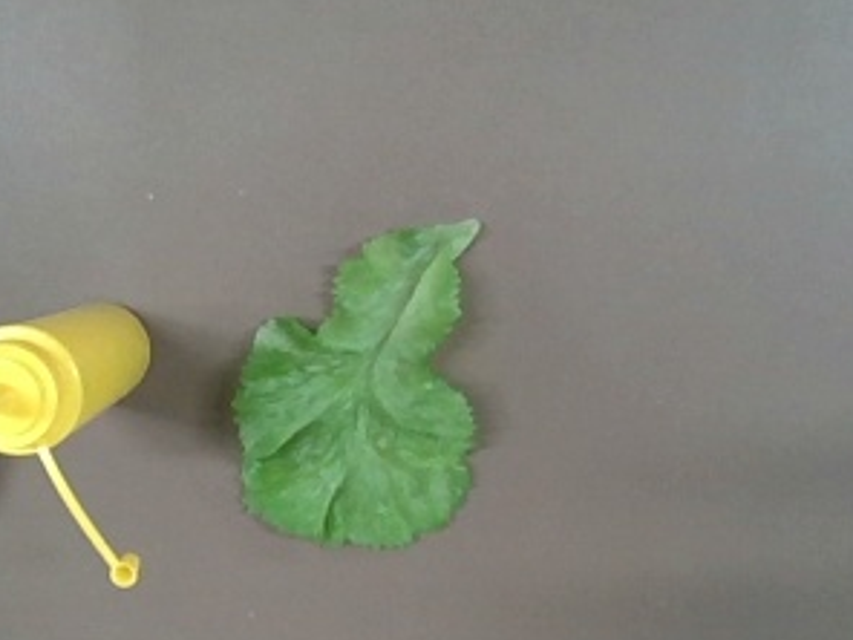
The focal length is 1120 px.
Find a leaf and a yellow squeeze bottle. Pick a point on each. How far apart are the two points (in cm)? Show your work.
Leaf: at (355, 436), depth ≈ 53.6 cm
Yellow squeeze bottle: at (36, 379), depth ≈ 38.8 cm
Offset across the image ≈ 11.6 cm
Depth offset = 53.6 - 38.8 = 14.8 cm
Total distance = √(offset across the image² + depth offset²) = √(11.6² + 14.8²) = 18.8 cm
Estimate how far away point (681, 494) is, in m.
0.544
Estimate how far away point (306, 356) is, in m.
0.529
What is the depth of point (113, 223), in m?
0.530
